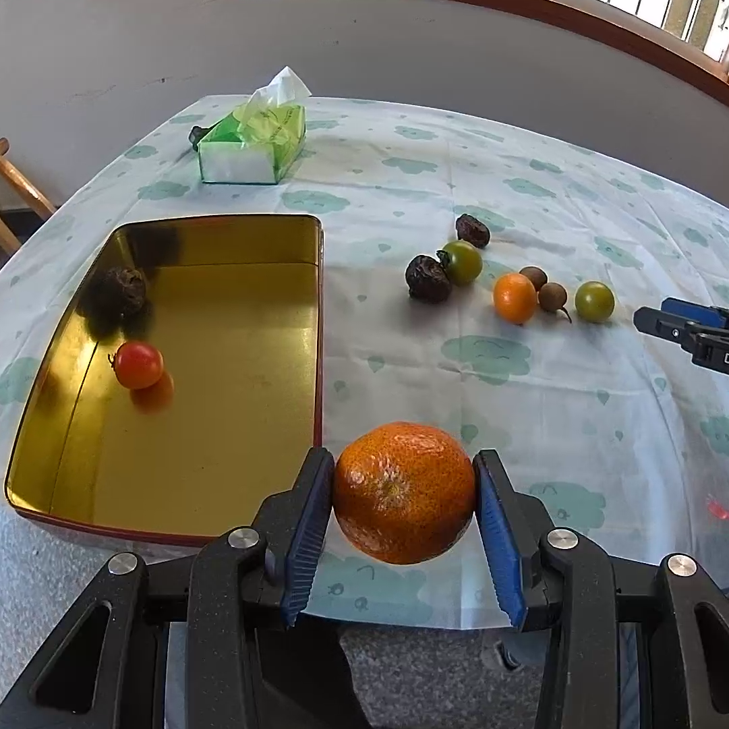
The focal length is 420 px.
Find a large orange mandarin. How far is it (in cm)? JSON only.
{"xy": [402, 492], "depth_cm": 9.9}
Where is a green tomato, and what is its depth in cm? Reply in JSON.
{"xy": [463, 263], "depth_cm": 32.6}
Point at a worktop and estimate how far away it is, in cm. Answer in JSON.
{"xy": [534, 177], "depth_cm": 52.1}
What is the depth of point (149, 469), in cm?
20.5
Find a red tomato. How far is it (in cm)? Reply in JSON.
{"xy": [138, 364], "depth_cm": 22.2}
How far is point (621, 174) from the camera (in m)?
0.62
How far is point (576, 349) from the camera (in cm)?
31.6
